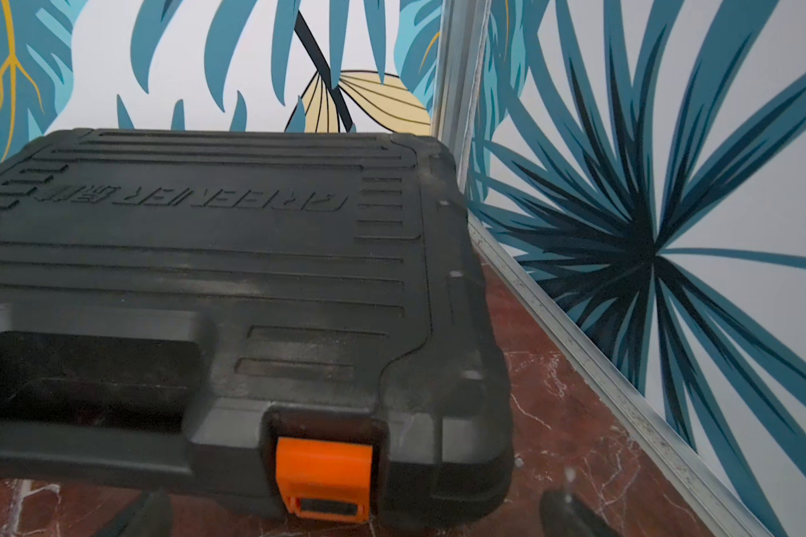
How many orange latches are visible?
There is one orange latch visible.
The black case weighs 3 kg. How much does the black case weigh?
3 kg
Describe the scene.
A dark plastic case with raised lettering and an orange latch sits on a reddish, marble-patterned surface. Behind it and to the right are white walls decorated with large blue-green leaves. Pale trim runs along the corner and the base of the right wall.
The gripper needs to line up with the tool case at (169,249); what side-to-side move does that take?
4.1 inches to the left
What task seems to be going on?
Handling or opening a case
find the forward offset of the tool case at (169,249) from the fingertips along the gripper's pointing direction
5.5 inches
